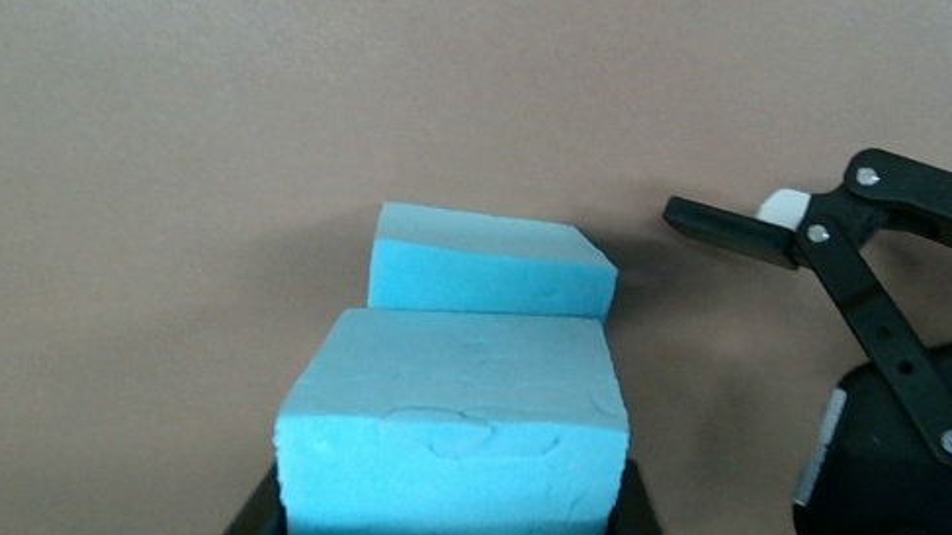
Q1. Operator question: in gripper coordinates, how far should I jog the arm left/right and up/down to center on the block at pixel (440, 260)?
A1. 0.2 inches left, then 1.9 inches up.

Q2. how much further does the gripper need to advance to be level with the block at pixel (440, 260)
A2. ~0.9 inches.

